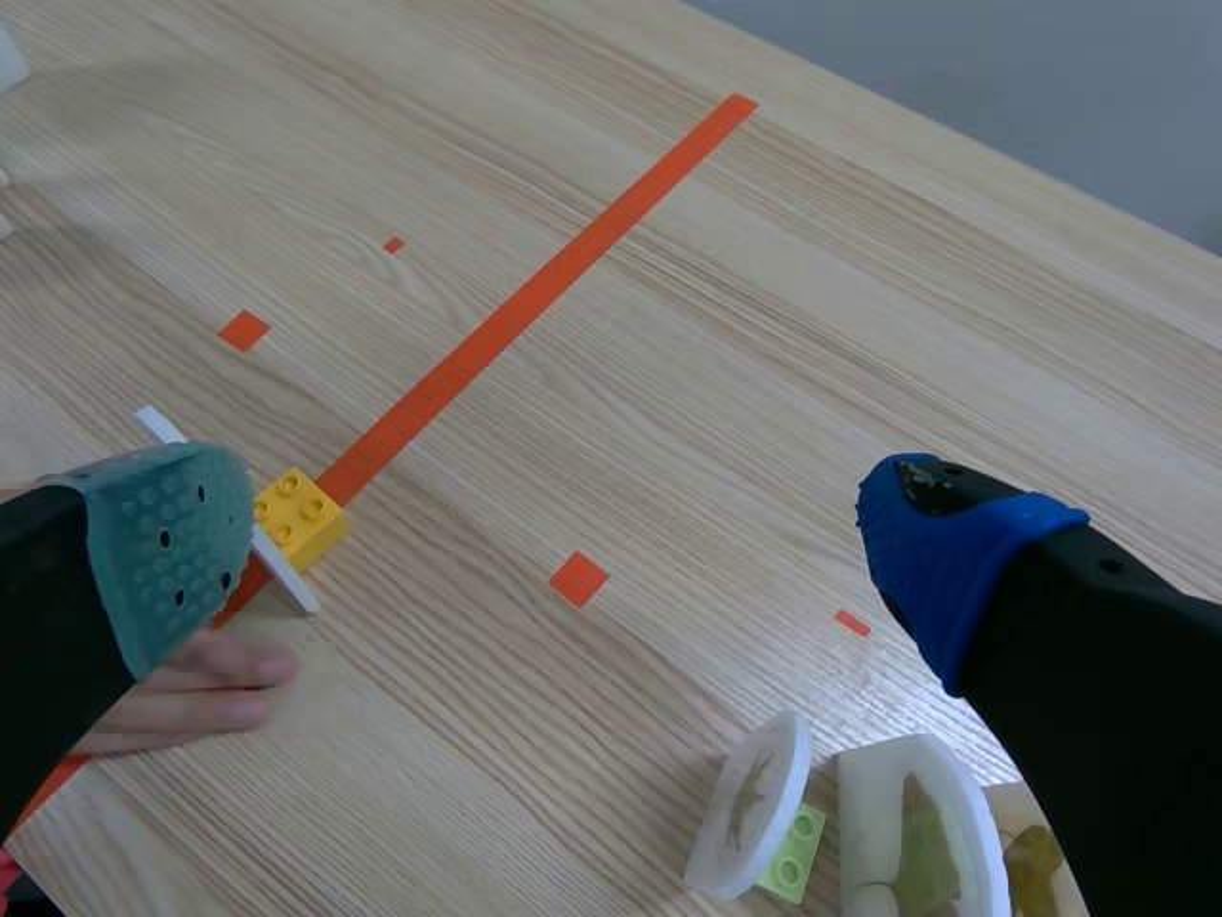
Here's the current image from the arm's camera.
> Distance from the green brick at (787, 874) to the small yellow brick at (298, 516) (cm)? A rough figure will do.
24
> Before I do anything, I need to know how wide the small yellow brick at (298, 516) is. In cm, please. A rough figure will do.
4
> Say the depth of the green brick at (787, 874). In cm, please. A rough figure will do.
28
